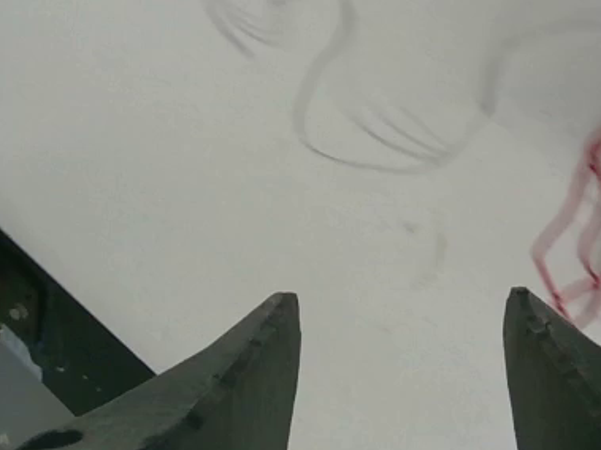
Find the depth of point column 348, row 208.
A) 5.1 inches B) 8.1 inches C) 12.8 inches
C) 12.8 inches
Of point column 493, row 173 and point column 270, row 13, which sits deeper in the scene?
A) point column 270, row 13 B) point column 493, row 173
A) point column 270, row 13
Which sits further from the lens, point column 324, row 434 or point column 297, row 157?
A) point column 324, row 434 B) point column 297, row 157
A) point column 324, row 434
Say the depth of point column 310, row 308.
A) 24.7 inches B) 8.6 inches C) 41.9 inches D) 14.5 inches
D) 14.5 inches
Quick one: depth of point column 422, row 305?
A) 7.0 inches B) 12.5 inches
B) 12.5 inches
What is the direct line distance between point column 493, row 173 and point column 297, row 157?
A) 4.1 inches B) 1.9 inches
A) 4.1 inches
